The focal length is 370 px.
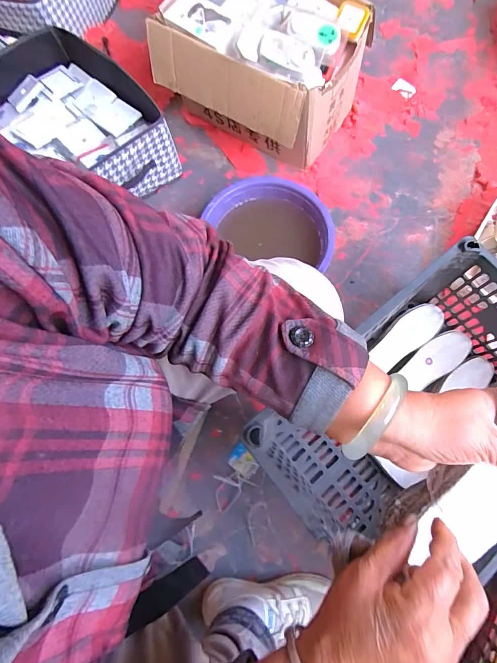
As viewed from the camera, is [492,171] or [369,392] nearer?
[369,392]

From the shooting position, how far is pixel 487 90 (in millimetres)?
919

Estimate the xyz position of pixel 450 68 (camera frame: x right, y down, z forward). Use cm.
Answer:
(61.1, -79.1, 94.9)

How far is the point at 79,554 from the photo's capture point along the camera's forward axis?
24.6 cm

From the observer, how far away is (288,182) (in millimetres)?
803

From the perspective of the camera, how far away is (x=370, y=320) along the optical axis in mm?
545

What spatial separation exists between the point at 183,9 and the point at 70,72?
0.406m

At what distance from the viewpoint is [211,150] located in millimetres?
971

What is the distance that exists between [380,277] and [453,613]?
72.2 cm

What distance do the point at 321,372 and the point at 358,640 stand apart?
0.156 m

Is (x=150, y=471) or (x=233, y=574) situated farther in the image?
(x=233, y=574)

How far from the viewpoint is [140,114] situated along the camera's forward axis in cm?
91.7

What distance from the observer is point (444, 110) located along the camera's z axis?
92.2 centimetres

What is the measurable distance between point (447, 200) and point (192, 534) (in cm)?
96.5

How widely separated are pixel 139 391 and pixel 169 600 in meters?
0.304

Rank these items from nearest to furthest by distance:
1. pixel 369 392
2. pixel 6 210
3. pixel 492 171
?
pixel 6 210 < pixel 369 392 < pixel 492 171

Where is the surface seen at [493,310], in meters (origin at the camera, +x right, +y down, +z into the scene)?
(0.453, -0.042, 0.606)

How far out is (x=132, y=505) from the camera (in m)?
0.275

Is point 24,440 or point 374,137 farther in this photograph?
point 374,137

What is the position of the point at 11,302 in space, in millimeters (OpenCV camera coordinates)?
(-109, -16, 192)

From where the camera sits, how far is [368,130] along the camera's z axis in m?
0.936

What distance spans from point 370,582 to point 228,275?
230 millimetres

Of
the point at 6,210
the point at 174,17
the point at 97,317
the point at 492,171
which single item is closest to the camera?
the point at 6,210
